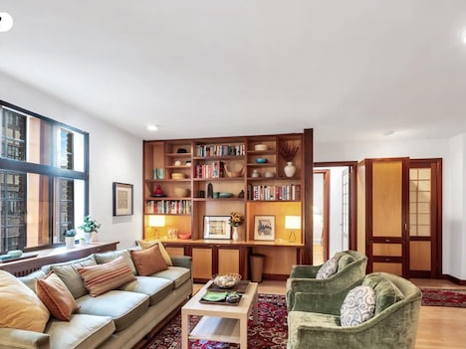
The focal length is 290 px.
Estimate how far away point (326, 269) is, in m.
3.086
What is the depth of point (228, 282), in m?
3.133
